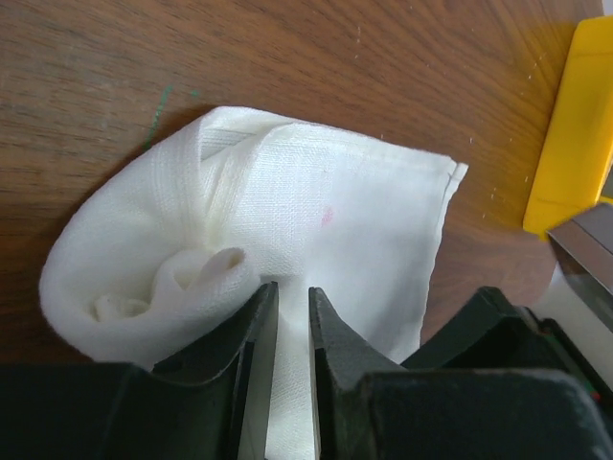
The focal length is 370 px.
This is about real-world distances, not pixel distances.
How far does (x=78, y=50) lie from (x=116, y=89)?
1.2 cm

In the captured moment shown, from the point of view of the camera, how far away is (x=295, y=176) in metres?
0.146

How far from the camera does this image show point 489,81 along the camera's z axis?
263 mm

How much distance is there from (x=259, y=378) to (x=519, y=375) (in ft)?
0.230

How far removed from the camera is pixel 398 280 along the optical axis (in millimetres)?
228

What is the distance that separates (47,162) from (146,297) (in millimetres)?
46

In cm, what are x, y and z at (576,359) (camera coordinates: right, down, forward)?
(10.9, 5.2, 15.2)

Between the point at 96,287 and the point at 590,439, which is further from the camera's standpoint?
the point at 96,287

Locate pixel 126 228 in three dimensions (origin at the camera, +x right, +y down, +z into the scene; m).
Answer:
(-0.053, -0.001, 0.106)

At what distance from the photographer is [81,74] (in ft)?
0.301

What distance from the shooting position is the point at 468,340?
0.581 ft

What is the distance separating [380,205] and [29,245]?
150 millimetres

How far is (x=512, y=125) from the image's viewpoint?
12.46 inches

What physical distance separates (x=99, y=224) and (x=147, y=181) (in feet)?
0.057

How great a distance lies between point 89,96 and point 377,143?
124mm

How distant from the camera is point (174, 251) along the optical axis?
0.118m

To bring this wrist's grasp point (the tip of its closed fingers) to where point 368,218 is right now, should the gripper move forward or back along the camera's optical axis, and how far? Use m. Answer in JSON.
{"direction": "forward", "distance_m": 0.043}

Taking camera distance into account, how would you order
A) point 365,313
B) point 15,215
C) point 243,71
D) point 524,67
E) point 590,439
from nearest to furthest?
point 590,439, point 15,215, point 243,71, point 365,313, point 524,67

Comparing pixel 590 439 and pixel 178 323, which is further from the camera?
pixel 178 323

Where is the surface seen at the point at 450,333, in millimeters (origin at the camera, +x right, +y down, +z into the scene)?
(70, 51, 187)

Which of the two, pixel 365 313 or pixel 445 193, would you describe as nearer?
pixel 365 313

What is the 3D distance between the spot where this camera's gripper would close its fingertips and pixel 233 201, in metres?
0.045

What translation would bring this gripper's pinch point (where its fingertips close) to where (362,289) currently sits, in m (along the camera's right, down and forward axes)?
(0.035, 0.006, 0.056)

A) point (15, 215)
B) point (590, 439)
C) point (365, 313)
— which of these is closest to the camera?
point (590, 439)

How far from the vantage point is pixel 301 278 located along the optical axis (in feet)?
0.533

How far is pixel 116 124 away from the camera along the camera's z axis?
100 mm

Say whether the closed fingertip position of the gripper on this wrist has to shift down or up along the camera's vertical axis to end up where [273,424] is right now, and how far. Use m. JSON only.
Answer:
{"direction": "down", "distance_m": 0.060}
